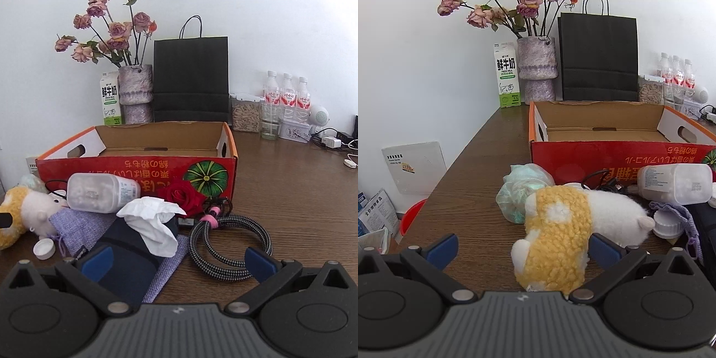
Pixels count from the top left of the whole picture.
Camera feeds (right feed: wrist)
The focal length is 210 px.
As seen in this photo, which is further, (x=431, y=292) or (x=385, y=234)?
(x=385, y=234)

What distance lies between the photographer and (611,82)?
24.02 inches

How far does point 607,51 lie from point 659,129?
0.321m

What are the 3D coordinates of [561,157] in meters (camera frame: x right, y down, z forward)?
(0.029, -0.026, 0.248)

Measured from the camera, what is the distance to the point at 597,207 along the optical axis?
17.5cm

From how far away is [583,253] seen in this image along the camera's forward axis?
0.146m

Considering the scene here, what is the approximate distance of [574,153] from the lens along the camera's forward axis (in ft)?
0.800

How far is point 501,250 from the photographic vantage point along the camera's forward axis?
203 millimetres

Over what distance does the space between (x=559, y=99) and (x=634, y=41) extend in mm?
364

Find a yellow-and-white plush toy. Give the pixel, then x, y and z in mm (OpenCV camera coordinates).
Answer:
[558, 236], at (16, 43, 149)

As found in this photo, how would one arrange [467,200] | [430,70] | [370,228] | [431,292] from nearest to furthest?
[431,292], [467,200], [430,70], [370,228]

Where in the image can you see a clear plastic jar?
(674, 182)

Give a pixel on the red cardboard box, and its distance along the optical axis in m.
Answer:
(608, 162), 0.251 m

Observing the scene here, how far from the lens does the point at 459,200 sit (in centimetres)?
27.8

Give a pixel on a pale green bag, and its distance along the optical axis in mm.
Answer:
(523,190), 212 mm

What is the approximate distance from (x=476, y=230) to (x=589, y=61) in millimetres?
622

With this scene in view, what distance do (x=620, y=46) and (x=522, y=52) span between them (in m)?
0.328

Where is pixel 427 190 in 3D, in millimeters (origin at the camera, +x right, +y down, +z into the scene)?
(-638, 61, 1091)

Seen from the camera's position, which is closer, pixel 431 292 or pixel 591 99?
pixel 431 292

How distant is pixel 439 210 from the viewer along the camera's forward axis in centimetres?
26.0

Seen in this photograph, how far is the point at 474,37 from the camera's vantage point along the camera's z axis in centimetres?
64.4
